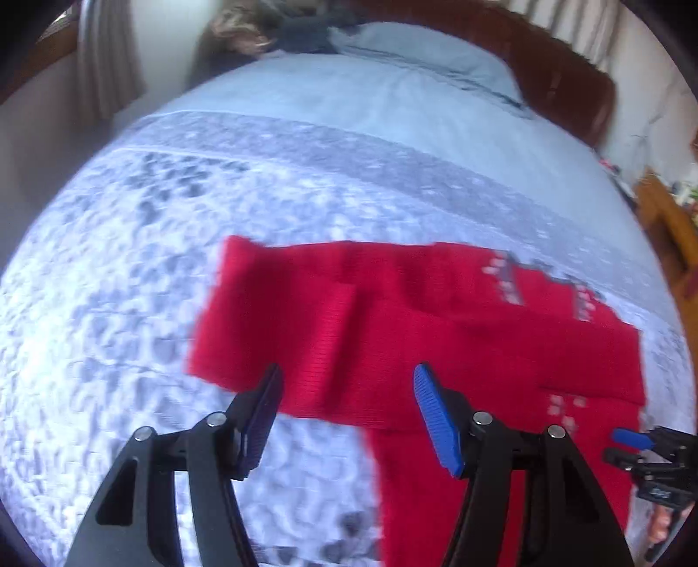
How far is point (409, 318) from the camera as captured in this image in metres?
0.226

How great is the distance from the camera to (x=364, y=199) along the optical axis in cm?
30.6

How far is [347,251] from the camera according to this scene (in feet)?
0.819

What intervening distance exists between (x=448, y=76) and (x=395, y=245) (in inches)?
39.41

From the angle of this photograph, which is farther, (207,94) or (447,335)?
(207,94)

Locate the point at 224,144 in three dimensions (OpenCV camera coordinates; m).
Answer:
(-0.188, -0.231, 0.327)

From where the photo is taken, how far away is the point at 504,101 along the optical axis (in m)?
0.717

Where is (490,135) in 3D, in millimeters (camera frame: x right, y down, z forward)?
(371, -420, 533)

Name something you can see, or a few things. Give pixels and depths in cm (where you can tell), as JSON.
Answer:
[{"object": "light blue sheet", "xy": [371, 96], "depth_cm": 51.6}, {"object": "brown headboard", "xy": [567, 61]}, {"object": "grey-white patterned blanket", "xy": [131, 305], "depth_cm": 18.4}, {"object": "pillow", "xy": [419, 48]}, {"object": "small red knit sweater", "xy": [392, 314], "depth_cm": 22.4}]

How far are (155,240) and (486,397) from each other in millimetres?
353

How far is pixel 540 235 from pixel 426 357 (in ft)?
1.104

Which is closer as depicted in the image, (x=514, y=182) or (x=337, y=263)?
(x=337, y=263)

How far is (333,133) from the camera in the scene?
15.13 inches

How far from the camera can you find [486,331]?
0.774 feet

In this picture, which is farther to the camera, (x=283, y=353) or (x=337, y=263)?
(x=337, y=263)

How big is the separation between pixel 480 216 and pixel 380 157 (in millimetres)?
173

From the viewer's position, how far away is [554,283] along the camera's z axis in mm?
308

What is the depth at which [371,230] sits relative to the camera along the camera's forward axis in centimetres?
28.2
